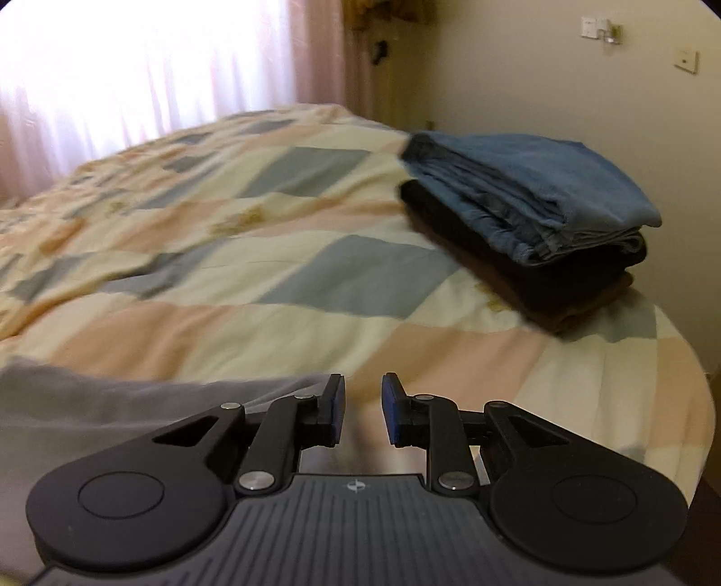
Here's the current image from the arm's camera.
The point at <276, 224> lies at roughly 43 cm from the camera.
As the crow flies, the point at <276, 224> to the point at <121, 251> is 25 cm.
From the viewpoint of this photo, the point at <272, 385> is 23 cm away.
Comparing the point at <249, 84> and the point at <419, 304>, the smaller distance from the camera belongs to the point at <419, 304>.
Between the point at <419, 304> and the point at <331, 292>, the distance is 8 cm.
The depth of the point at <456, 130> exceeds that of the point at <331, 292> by 132 cm.
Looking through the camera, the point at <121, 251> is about 41 cm away.
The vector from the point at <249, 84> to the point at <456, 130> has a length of 116 cm.
